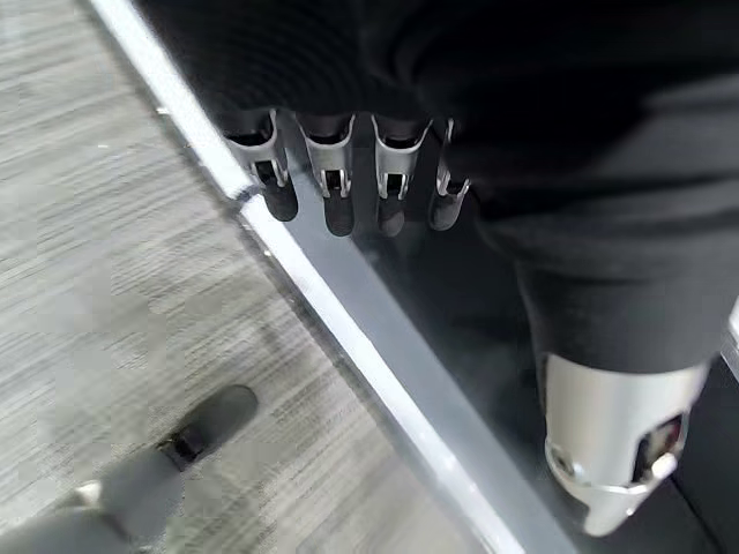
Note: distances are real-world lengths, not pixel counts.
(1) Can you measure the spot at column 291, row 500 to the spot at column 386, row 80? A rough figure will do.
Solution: Between the spot at column 291, row 500 and the spot at column 386, row 80, the distance is 535 mm.
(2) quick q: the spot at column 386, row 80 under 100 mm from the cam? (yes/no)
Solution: yes
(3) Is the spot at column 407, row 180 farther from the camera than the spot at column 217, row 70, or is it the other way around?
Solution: Measured from the camera, the farther of the spot at column 407, row 180 and the spot at column 217, row 70 is the spot at column 407, row 180.
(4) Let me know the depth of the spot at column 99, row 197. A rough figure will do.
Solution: The spot at column 99, row 197 sits 464 mm from the camera.
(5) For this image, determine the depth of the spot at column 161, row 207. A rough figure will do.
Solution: Measured from the camera, the spot at column 161, row 207 is 485 mm away.
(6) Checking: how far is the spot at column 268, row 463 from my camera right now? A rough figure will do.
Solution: The distance between the lens and the spot at column 268, row 463 is 481 mm.
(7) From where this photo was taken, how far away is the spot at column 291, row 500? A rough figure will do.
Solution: The z-distance from the camera to the spot at column 291, row 500 is 484 mm.
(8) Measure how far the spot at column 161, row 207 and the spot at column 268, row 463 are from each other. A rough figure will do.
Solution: The distance of the spot at column 161, row 207 from the spot at column 268, row 463 is about 370 mm.
